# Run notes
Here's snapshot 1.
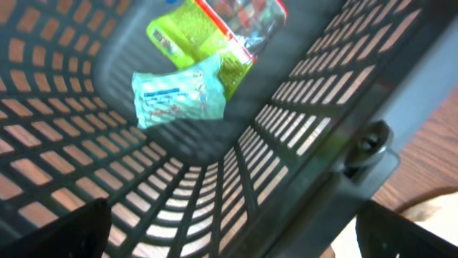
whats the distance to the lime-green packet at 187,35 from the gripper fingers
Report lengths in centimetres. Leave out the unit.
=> 27.9
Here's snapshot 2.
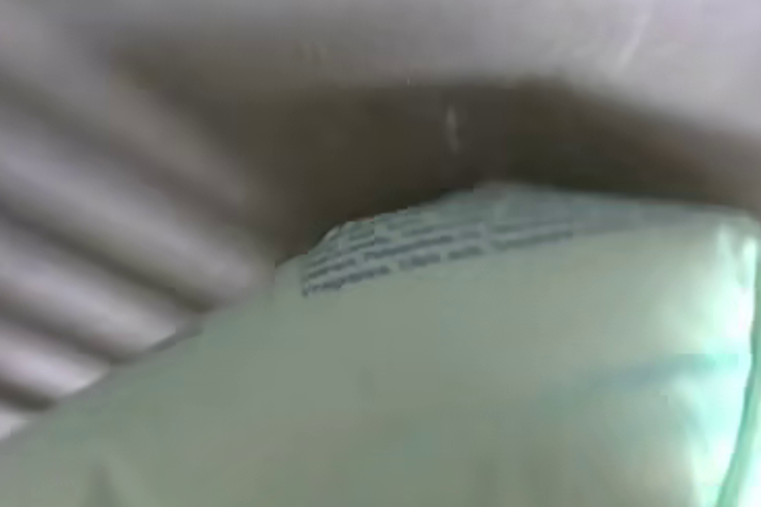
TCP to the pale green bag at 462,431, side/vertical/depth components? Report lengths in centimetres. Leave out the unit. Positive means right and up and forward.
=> [+0.3, +2.1, -0.9]
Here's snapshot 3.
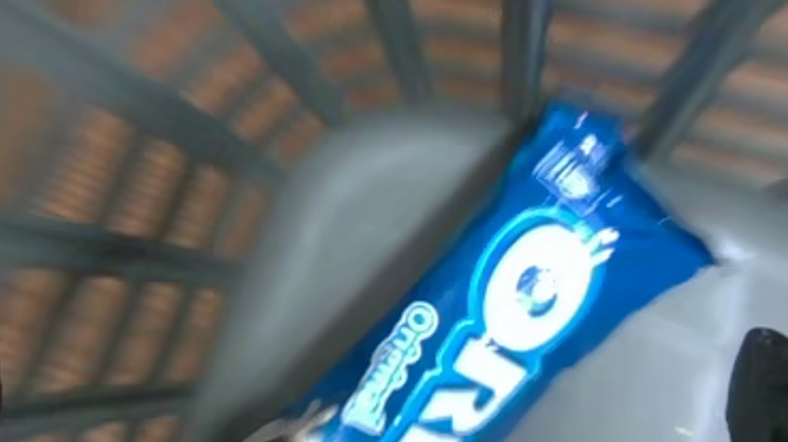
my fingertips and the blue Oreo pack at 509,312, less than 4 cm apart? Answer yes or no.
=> No.
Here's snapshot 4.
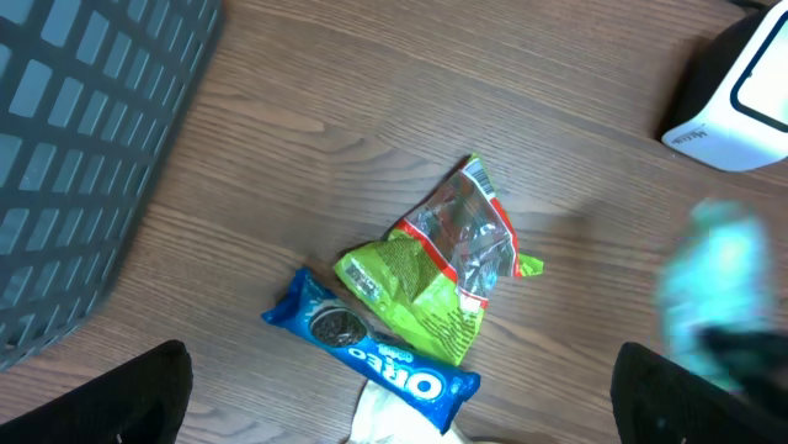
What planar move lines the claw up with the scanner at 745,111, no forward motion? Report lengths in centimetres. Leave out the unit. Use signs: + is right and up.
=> [+29.3, +1.0]
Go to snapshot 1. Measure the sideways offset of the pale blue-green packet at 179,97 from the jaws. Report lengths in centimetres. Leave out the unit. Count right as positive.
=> -6.7
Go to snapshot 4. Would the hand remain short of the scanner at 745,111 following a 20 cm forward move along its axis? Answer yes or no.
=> Yes.
